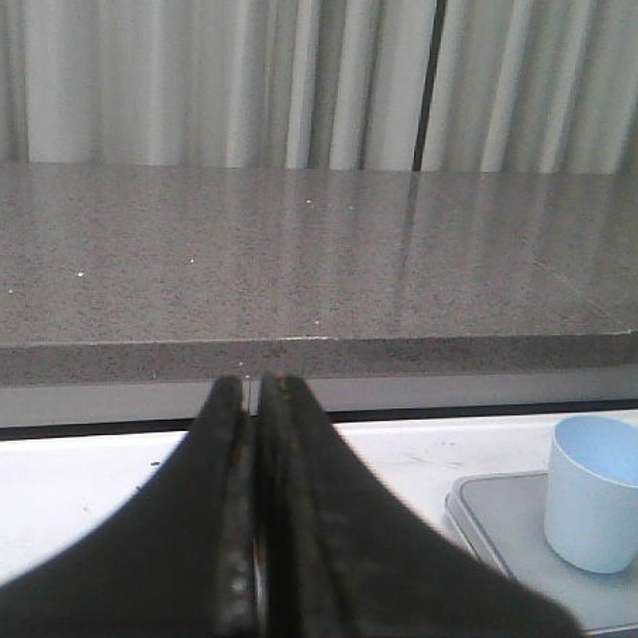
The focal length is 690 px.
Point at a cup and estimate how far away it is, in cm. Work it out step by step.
Pixel: (614, 472)
Endpoints: (564, 558), (630, 424)
Span in the image = sqrt((630 - 564)^2 + (558 - 424)^2) = 149 px
True span: about 10.1 cm
Distance from the camera = focal length * true span / span in the image = 690 * 10.1 / 149 = 46.8 cm
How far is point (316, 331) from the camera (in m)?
0.639
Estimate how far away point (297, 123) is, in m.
1.190
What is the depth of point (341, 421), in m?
0.675
